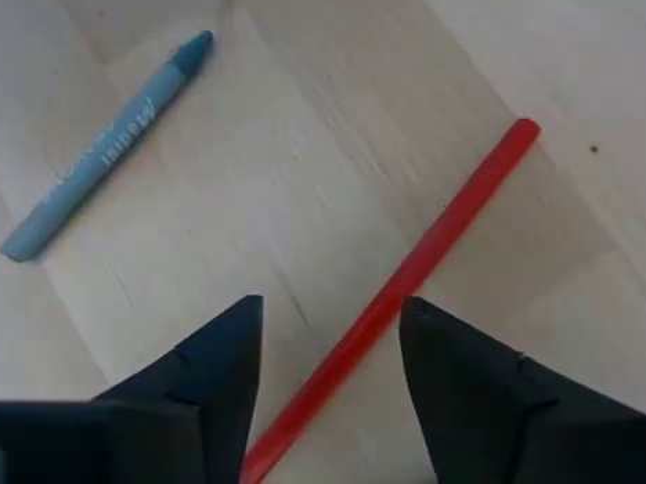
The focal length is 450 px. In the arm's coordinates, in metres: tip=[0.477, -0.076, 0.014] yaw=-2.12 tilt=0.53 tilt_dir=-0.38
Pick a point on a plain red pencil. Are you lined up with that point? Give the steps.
Plain red pencil: at (403, 285)
Spot straight below the gripper: (337, 317)
Offset right in the picture ≈ 0.019 m
Offset up in the picture ≈ 0.009 m
Picture right, in the arm's axes = (cos(yaw), sin(yaw)) = (cos(-2.12), sin(-2.12)) = (-0.522, -0.853)
Picture up, in the arm's axes = (-sin(yaw), cos(yaw)) = (0.853, -0.522)
Move = offset right · picture right + offset up · picture up = 0.019 · (-0.522, -0.853) + 0.009 · (0.853, -0.522) = (-0.002, -0.021) m
Target = tip + move = (0.477, -0.076) + (-0.002, -0.021) = (0.475, -0.097) m
Distance to move = √((-0.002)² + (-0.021)²) = 0.021 m
Lined up (within 0.02 m)? 0.021 ≥ 0.02, so no
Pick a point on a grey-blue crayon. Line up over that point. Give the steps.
Grey-blue crayon: at (104, 150)
Spot straight below the gripper: (337, 317)
Offset right in the picture ≈ -0.069 m
Offset up in the picture ≈ 0.049 m
Picture right, in the arm's axes = (cos(yaw), sin(yaw)) = (cos(-2.12), sin(-2.12)) = (-0.522, -0.853)
Picture up, in the arm's axes = (-sin(yaw), cos(yaw)) = (0.853, -0.522)
Move = offset right · picture right + offset up · picture up = -0.069 · (-0.522, -0.853) + 0.049 · (0.853, -0.522) = (0.078, 0.033) m
Target = tip + move = (0.477, -0.076) + (0.078, 0.033) = (0.555, -0.043) m
Distance to move = √(0.078² + 0.033²) = 0.085 m
Lined up before moving (within 0.02 m)? 0.085 ≥ 0.02, so no
